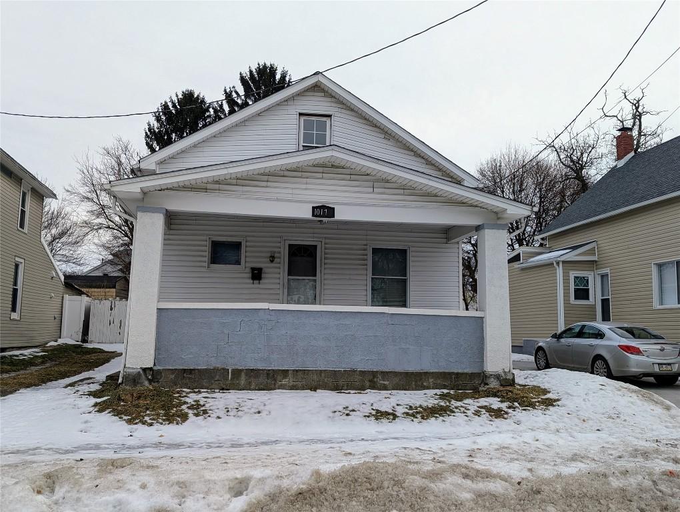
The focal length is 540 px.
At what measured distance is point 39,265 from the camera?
18.7m

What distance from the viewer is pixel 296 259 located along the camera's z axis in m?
12.3

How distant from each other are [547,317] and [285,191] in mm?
13173

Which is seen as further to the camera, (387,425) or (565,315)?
(565,315)

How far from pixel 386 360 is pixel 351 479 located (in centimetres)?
466

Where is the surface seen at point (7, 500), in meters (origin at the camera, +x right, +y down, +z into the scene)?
(-2.62, 1.93, 4.29)

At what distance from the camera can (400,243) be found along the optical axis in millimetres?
12633

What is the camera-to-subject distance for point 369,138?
12930mm

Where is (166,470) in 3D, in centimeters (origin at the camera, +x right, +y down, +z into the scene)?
(-159, 196, 498)

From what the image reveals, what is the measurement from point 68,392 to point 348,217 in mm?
5515

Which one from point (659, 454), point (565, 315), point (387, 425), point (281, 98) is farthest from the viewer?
point (565, 315)

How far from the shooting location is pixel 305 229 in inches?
482

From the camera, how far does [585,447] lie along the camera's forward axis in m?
6.57

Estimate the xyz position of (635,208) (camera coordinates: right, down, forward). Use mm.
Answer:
(9117, -1470, 16781)

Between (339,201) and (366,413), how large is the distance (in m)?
3.77

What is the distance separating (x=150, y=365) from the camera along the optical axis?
8.80 m

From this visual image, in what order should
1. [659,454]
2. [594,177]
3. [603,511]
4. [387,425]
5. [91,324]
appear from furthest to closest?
[594,177] → [91,324] → [387,425] → [659,454] → [603,511]

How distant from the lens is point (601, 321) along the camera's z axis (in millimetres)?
18438

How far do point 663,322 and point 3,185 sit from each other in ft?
63.5

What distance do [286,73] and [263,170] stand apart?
22.5 meters

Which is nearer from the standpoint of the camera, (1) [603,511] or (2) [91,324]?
(1) [603,511]

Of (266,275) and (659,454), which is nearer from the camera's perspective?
(659,454)

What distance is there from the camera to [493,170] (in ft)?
124
